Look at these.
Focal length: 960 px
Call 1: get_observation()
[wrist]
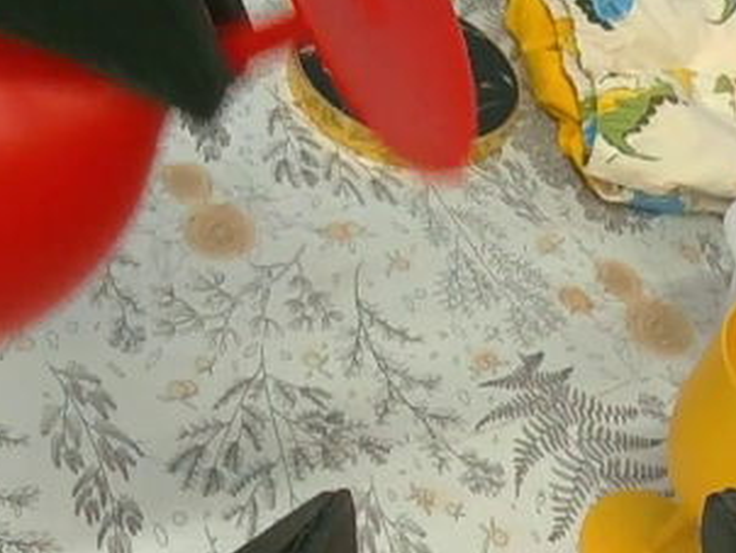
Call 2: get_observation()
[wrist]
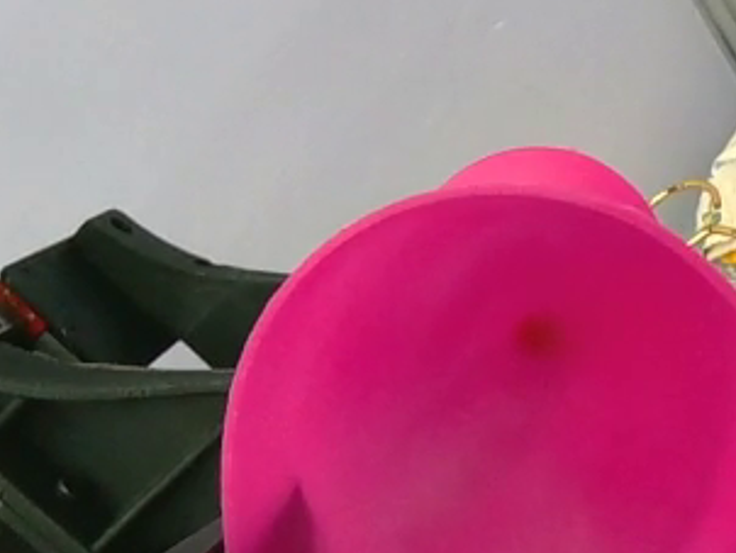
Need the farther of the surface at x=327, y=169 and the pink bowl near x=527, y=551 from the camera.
the surface at x=327, y=169
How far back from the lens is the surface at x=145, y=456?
238 mm
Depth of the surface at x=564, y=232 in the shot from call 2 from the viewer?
111 mm
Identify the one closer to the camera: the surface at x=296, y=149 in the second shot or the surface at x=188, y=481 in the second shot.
the surface at x=188, y=481 in the second shot
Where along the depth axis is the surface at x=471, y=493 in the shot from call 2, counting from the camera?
143 mm
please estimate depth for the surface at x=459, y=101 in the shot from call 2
827 mm
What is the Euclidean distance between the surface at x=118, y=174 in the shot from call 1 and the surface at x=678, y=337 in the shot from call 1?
429 mm
